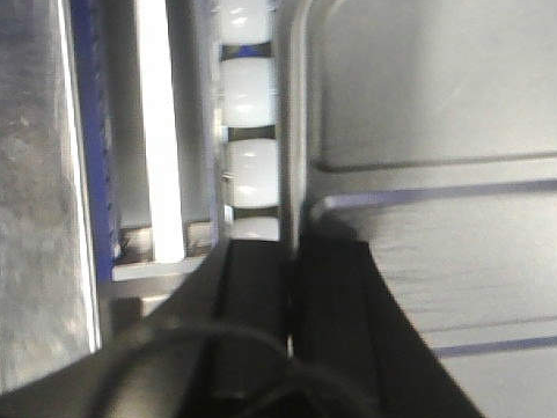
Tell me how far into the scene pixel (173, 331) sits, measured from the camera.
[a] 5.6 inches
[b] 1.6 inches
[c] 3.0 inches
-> c
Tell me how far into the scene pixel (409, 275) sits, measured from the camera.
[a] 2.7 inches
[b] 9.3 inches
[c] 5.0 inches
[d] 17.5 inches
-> c
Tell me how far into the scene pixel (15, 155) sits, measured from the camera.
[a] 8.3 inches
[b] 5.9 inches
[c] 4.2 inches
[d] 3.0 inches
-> a
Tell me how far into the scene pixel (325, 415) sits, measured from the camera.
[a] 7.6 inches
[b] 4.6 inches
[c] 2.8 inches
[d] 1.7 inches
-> c
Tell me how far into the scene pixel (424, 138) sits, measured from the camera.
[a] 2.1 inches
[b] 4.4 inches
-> b
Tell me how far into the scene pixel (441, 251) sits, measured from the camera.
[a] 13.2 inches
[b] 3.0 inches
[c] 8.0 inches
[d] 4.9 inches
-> d
